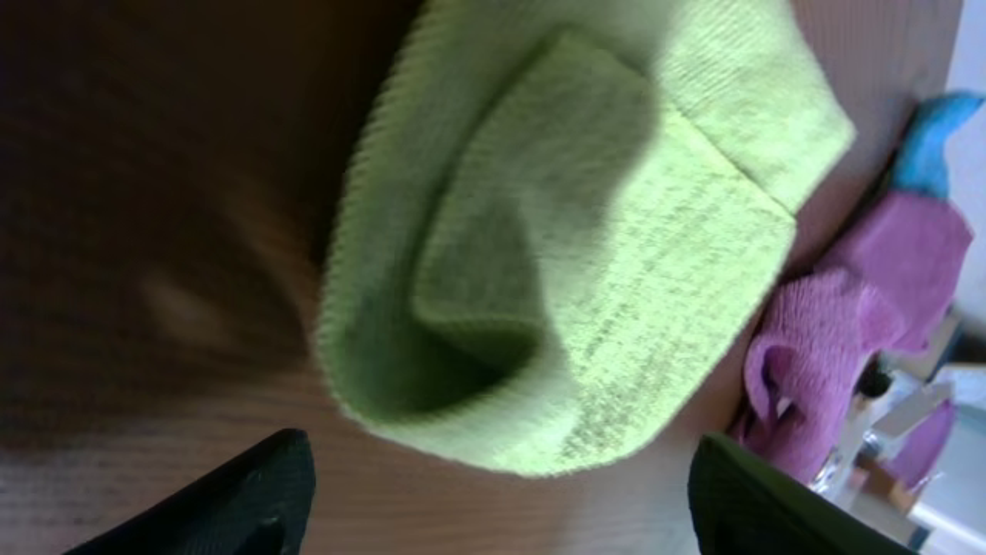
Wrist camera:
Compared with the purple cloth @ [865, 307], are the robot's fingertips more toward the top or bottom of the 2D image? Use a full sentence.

The robot's fingertips are nearer the bottom of the 2D image than the purple cloth @ [865, 307].

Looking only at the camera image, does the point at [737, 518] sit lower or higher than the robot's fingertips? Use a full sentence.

In the camera image, the point at [737, 518] appears lower than the robot's fingertips.

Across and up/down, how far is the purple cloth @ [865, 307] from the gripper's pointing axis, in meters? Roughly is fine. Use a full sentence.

The alignment correction needed for the purple cloth @ [865, 307] in the gripper frame is 0.28 metres to the right and 0.11 metres down.

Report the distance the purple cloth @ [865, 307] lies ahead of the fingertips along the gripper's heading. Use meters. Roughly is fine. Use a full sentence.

Measured along the approach axis, the fingertips are short of the purple cloth @ [865, 307] by 0.26 metres.

